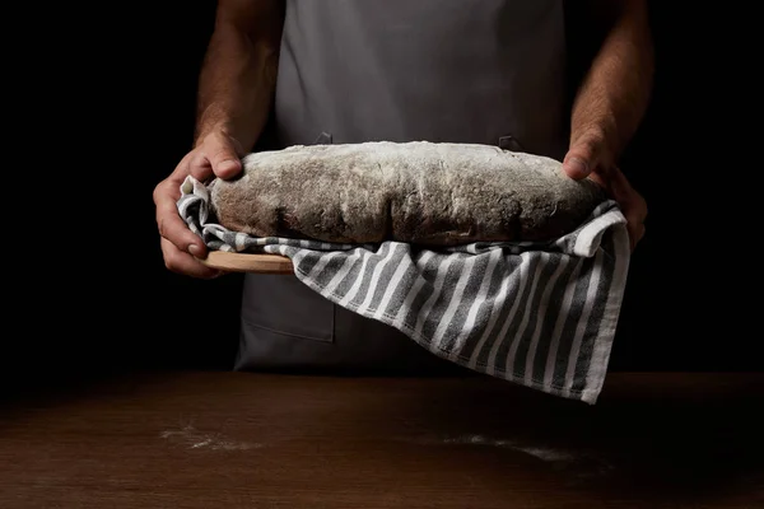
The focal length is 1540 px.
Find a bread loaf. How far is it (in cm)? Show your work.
Location: (404, 195)
Endpoints: (209, 187), (602, 195)
Span in pixels = sqrt((602 - 209)**2 + (195 - 187)**2) = 393 px
Real span ~ 34.9 cm
Distance from the camera = focal length * real span / span in pixels = 1540 * 34.9 / 393 = 136.8 cm
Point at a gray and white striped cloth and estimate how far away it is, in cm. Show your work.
Location: (471, 295)
Endpoints: (189, 227), (616, 322)
Span in pixels = sqrt((616 - 189)**2 + (322 - 227)**2) = 437 px
Real span ~ 38.7 cm
Distance from the camera = focal length * real span / span in pixels = 1540 * 38.7 / 437 = 136.4 cm
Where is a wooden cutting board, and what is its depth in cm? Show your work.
Location: (248, 262)
Endpoints: (199, 258), (293, 267)
Span in pixels = sqrt((293 - 199)**2 + (267 - 258)**2) = 94 px
Real span ~ 8.3 cm
Distance from the camera = focal length * real span / span in pixels = 1540 * 8.3 / 94 = 136.0 cm
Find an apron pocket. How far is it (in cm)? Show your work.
Location: (287, 308)
Endpoints: (243, 292), (332, 326)
Span in pixels = sqrt((332 - 243)**2 + (326 - 292)**2) = 95 px
Real span ~ 10.9 cm
Distance from the camera = focal length * real span / span in pixels = 1540 * 10.9 / 95 = 176.7 cm
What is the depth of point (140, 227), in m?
2.03
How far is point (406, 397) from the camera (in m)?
1.63
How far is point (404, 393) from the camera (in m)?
1.64
